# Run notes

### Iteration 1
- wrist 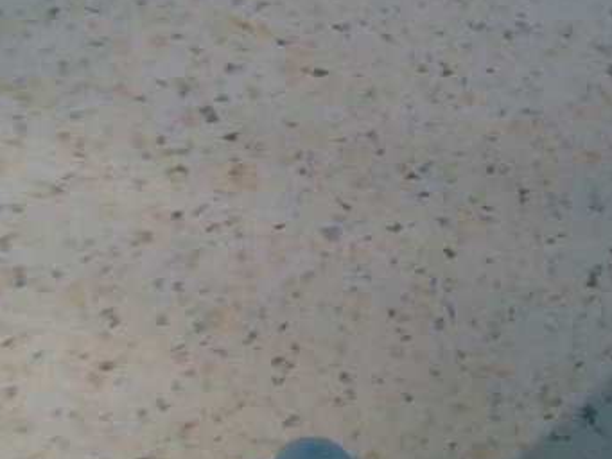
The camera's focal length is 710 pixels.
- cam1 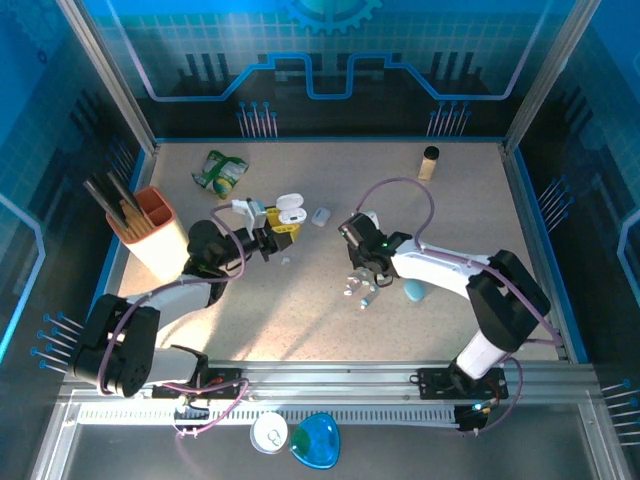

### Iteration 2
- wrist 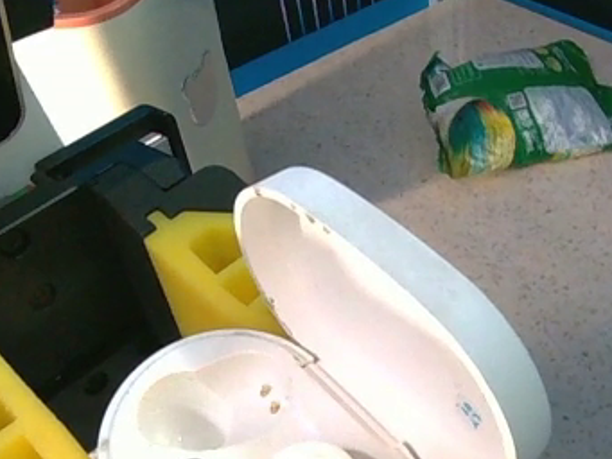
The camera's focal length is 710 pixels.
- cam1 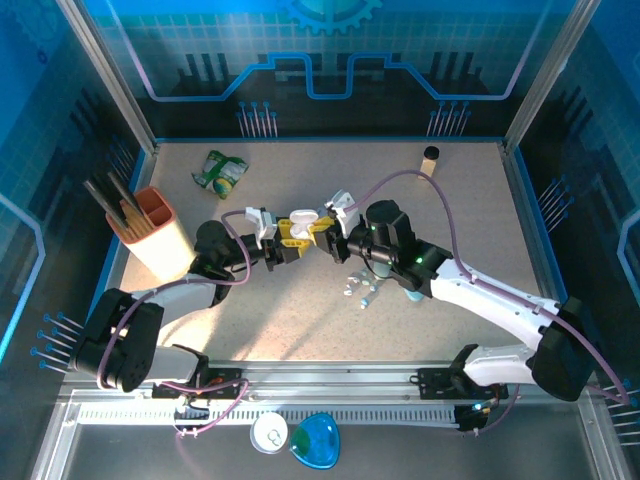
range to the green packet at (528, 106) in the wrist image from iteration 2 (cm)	53
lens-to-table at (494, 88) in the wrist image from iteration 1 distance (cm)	17
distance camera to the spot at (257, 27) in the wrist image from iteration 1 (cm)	17
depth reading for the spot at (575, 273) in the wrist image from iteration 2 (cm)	45
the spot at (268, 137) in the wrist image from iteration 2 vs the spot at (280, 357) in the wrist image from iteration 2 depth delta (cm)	50
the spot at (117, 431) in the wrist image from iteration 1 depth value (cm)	15
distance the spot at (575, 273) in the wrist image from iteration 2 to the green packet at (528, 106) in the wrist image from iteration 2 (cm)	15
